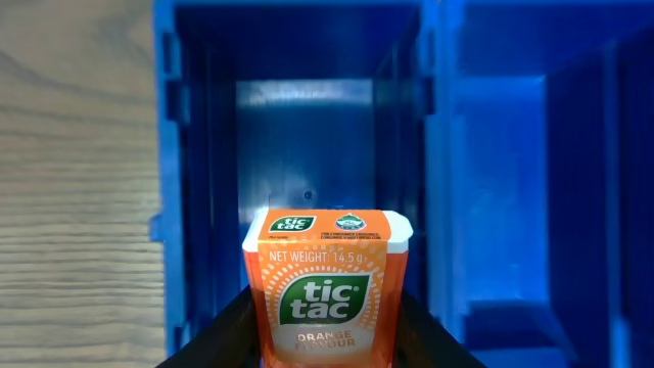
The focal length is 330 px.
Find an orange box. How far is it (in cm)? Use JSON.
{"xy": [325, 255], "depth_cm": 7.1}
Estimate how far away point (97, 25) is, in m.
0.193
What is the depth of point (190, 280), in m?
0.116
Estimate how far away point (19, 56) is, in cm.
19.2
